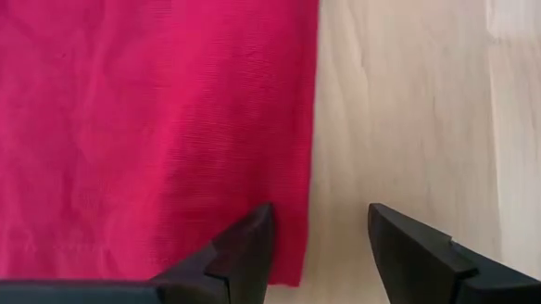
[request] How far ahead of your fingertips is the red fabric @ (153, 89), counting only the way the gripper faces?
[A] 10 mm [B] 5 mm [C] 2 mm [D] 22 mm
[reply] [D]
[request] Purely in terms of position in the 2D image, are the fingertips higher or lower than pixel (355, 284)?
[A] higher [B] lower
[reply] [A]
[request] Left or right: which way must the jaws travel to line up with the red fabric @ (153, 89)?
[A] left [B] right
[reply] [A]
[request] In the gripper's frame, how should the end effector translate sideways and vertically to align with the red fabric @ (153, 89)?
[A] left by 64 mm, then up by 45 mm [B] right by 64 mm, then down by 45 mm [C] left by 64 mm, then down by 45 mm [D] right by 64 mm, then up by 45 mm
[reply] [A]
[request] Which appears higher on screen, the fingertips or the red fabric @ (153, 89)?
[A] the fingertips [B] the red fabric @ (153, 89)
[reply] [B]
